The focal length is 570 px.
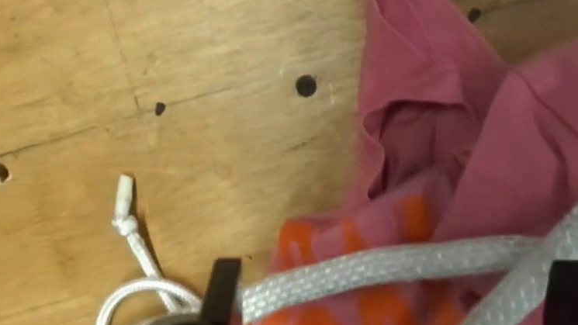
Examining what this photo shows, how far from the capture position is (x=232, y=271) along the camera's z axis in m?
0.145

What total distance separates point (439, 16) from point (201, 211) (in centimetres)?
13.7

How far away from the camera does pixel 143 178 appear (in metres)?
0.274

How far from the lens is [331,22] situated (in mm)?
256

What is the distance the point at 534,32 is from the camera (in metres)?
0.245

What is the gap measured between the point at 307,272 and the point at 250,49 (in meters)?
0.108

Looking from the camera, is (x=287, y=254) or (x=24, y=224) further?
(x=24, y=224)

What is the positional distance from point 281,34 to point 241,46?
1.9cm

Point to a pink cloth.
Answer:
(535, 144)

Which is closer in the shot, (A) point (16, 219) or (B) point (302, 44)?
(B) point (302, 44)

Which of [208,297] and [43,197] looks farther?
[43,197]

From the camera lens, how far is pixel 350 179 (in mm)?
259

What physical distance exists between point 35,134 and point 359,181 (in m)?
0.163

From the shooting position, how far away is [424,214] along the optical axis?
209mm

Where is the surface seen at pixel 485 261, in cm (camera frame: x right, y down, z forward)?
(6.7, 3.4, 19.3)

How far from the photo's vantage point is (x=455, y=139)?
0.230 meters

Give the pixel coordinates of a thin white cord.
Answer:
(139, 250)

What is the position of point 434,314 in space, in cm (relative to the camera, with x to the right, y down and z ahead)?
(5.4, 5.7, 20.9)

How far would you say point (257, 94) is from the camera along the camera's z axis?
263 millimetres
